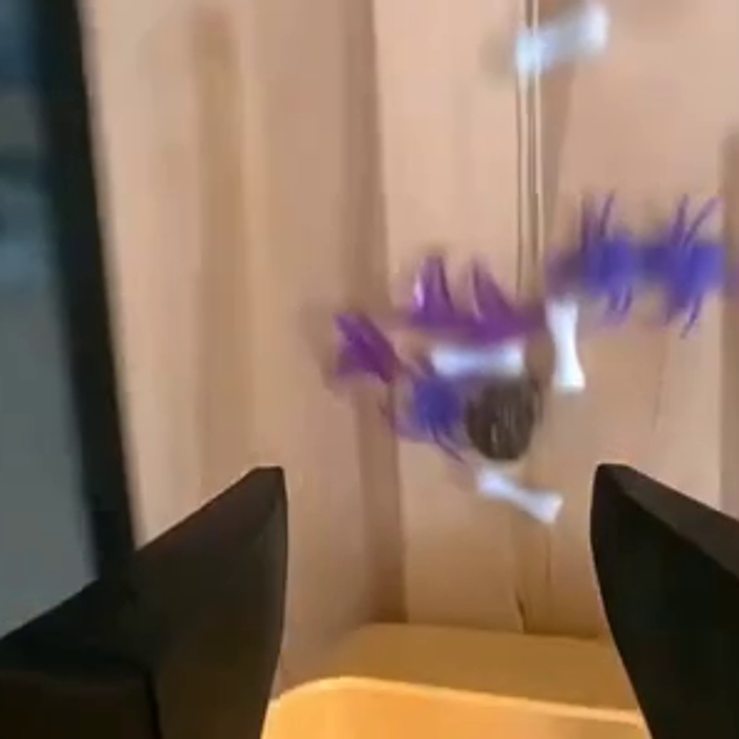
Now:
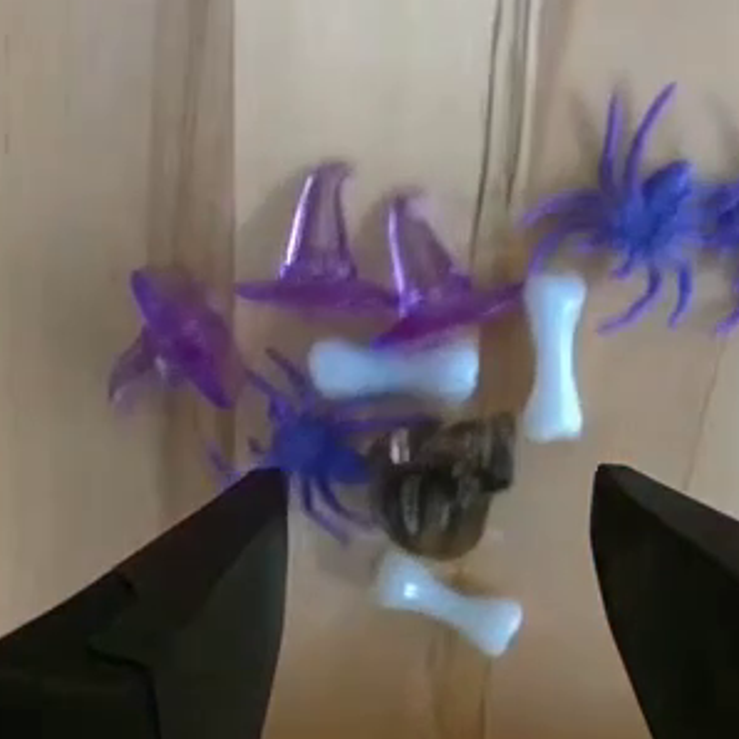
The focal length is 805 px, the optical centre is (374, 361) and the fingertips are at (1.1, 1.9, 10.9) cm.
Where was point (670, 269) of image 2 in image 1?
[626, 292]
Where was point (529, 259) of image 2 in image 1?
[546, 293]
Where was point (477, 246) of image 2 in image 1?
[520, 289]
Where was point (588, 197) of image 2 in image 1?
[576, 256]
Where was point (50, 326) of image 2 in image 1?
[296, 345]
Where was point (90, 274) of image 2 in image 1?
[317, 316]
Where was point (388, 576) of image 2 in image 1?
[482, 481]
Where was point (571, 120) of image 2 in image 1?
[564, 215]
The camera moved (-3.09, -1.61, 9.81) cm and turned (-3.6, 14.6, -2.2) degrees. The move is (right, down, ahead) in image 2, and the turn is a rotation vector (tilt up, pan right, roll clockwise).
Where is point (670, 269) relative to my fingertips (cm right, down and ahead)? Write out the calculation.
Same point in image 1: (626, 292)
Lens distortion: small
Corrected for the turn = (626, 292) rotated by (3.6, -14.6, 2.2) degrees = (417, 250)
Disparity in x = 417 - 670 = -253 px
Pixels from centre = 417 - 374 = 43 px
Depth = (focal length * move right - pixels from centre * move ahead) / disparity = (805 * (-3.09) - 43 * 9.81) / (-253) = (-2487.45 - 421.83) / (-253) = -2909.28 / (-253) = 11.5 cm
Right of the camera = (x - centre x) * depth / focal length = (670 - 374) * 11.5 / 805 = 4.2 cm
Down from the camera = (y - centre y) * depth / focal length = (269 - 361) * 11.5 / 805 = -1.3 cm
From the fingertips = (right, down, depth) - fingertips = (4.2, -1.3, 11.5) - (1.1, 1.9, 10.9) = (3.1, -3.2, 0.6) cm
Between the fingers? no
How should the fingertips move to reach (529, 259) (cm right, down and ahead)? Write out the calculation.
Same point in image 1: (546, 293)
Lens distortion: small
Corrected for the turn = (546, 293) rotated by (3.6, -14.6, 2.2) degrees = (342, 246)
Disparity in x = 342 - 529 = -187 px
Pixels from centre = 342 - 374 = -32 px
Depth = (focal length * move right - pixels from centre * move ahead) / disparity = (805 * (-3.09) - (-32) * 9.81) / (-187) = (-2487.45 - (-313.92)) / (-187) = -2173.53 / (-187) = 11.6 cm
Right of the camera = (x - centre x) * depth / focal length = (529 - 374) * 11.6 / 805 = 2.2 cm
Down from the camera = (y - centre y) * depth / focal length = (259 - 361) * 11.6 / 805 = -1.5 cm
From the fingertips = (right, down, depth) - fingertips = (2.2, -1.5, 11.6) - (1.1, 1.9, 10.9) = (1.1, -3.4, 0.7) cm
Between the fingers? no
